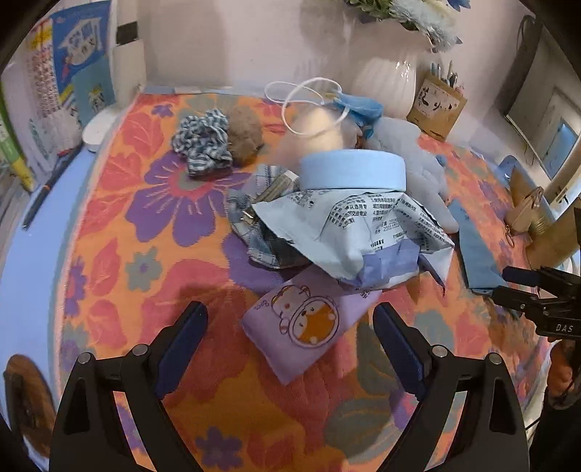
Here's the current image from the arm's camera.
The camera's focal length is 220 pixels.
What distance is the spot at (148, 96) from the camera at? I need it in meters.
About 0.194 meters
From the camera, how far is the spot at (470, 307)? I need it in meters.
About 0.148 meters
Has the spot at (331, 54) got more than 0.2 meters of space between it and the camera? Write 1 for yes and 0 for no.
1
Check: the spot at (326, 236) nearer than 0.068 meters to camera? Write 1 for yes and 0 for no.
0
